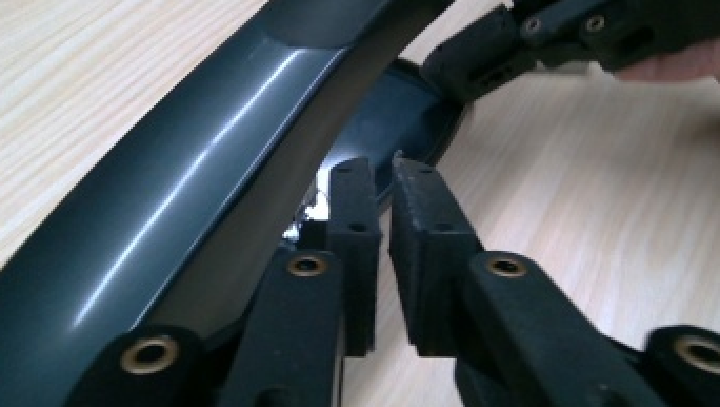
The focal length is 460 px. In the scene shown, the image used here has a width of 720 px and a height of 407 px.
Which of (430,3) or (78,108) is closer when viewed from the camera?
(430,3)

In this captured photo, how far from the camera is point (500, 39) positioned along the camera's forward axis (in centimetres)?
16.9

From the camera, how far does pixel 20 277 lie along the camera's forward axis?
92mm

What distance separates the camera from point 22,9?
0.258 meters

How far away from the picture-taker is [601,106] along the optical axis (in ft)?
0.731

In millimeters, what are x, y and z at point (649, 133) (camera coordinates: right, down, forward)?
(135, -32, 214)

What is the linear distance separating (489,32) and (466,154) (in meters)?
0.054

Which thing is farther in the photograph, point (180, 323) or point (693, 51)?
point (693, 51)

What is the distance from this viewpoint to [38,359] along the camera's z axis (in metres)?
0.085

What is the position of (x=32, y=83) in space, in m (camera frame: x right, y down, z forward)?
(-0.166, -0.061, 0.225)

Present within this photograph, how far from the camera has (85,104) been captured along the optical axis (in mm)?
218

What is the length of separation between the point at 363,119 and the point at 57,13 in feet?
0.654

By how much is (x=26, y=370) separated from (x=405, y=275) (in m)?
0.075

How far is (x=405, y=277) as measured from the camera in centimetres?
9.0

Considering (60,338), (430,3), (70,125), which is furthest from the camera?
(70,125)

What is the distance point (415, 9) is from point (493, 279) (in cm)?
8.5

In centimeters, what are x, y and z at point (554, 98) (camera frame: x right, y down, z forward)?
(9.5, -5.2, 22.5)

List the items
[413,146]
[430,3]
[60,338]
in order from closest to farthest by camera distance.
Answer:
1. [60,338]
2. [430,3]
3. [413,146]

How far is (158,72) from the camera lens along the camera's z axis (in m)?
0.230

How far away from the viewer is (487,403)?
0.230 feet

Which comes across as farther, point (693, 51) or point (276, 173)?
point (693, 51)
